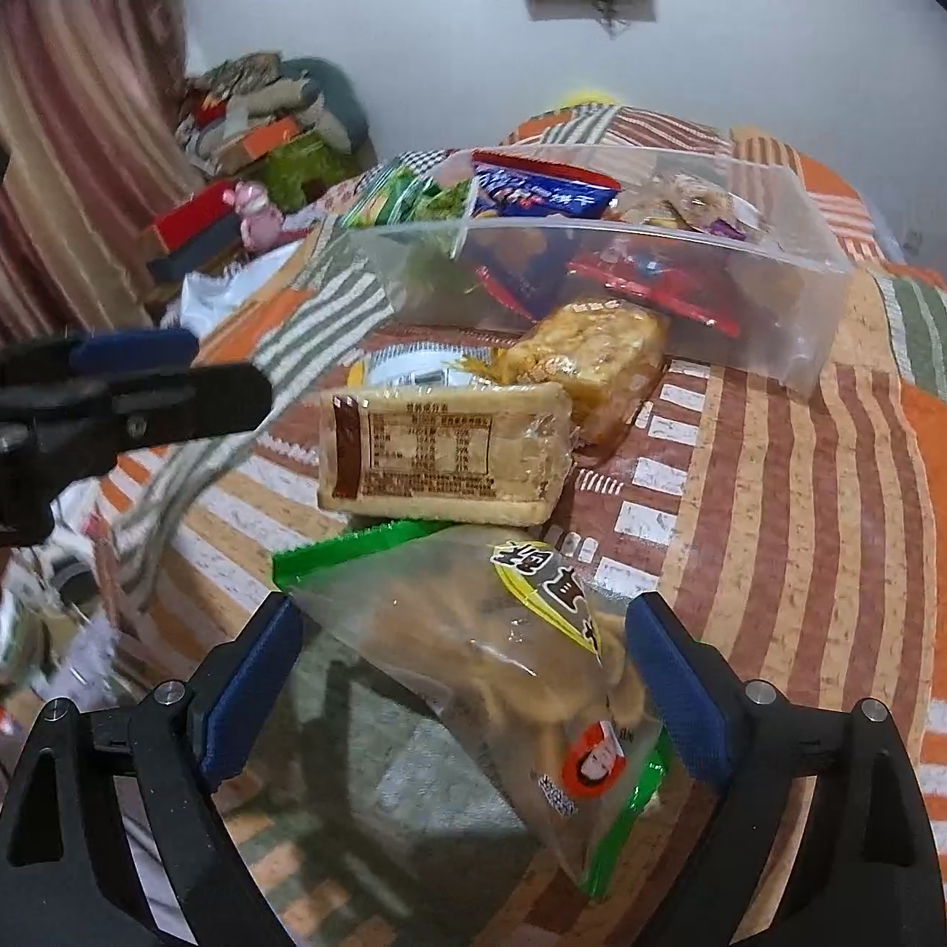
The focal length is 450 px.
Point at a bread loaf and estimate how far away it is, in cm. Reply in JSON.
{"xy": [465, 455], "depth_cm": 10.6}
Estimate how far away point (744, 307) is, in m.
0.151
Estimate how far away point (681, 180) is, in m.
0.216
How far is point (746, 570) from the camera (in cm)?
12.0
